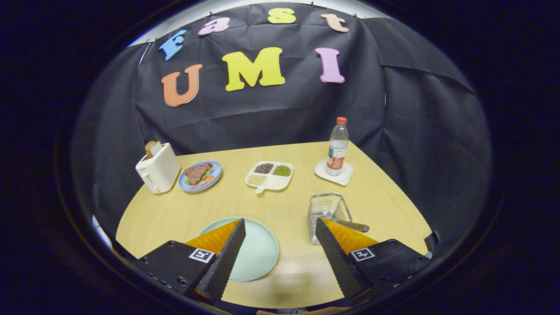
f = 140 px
Operator: Tell which is farther away: the blue plate located at <215, 173> or the pale green plate located at <260, 252>. Answer in JSON.
Robot: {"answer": "blue plate"}
Operator: Work out how far the white coaster located at <344, 177> is from the camera's viewpoint. Use centimetres. Answer in JSON.
Robot: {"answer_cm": 47.3}
Operator: i need the depth for the white divided dish located at <270, 176>
Use centimetres. Answer in JSON.
Robot: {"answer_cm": 49.0}
Operator: What's the minimum gripper opening that fits around the white divided dish located at <270, 176> in centimetres? Answer in JSON.
Robot: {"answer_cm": 16.4}
